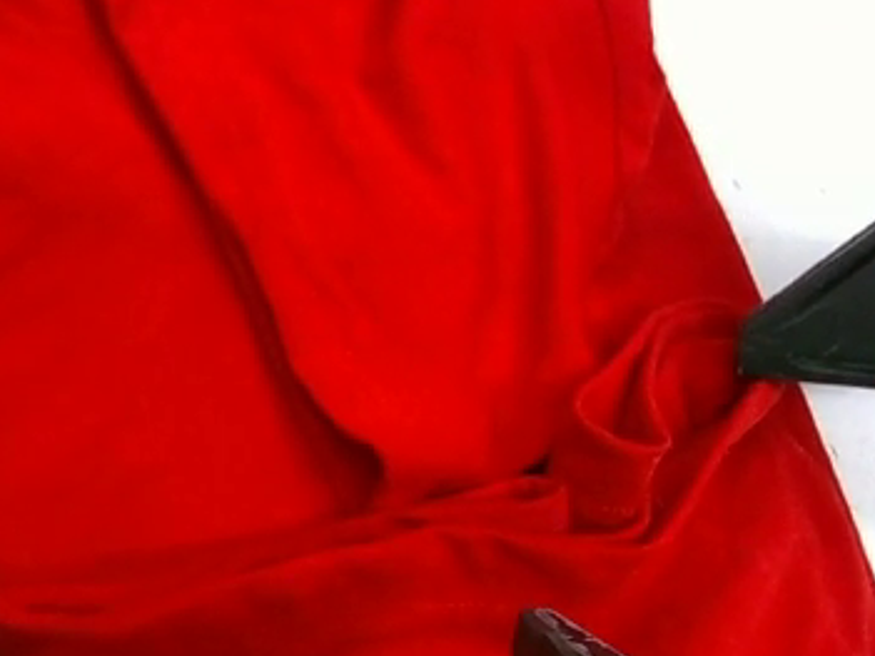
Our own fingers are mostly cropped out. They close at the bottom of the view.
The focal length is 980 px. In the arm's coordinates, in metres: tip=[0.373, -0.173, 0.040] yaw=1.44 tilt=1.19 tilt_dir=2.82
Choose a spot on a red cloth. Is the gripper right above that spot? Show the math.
Red cloth: pixel (302, 290)
Spot straight below the gripper: (215, 646)
Gap right in the image ≈ 0.018 m
Gap up in the image ≈ 0.072 m
Image right, in the arm's axes = (cos(yaw), sin(yaw)) = (cos(1.44), sin(1.44)) = (0.130, 0.991)
Image up, in the arm's axes = (-sin(yaw), cos(yaw)) = (-0.991, 0.130)
Move = gap right * image right + gap up * image up = 0.018 * (0.130, 0.991) + 0.072 * (-0.991, 0.130) = (-0.069, 0.027) m
New position = tip + move = (0.373, -0.173) + (-0.069, 0.027) = (0.304, -0.146) m
Length of the move = sqrt((-0.069)^2 + 0.027^2) = 0.074 m
Lined up (within 0.02 m)? 0.074 >= 0.02, so no
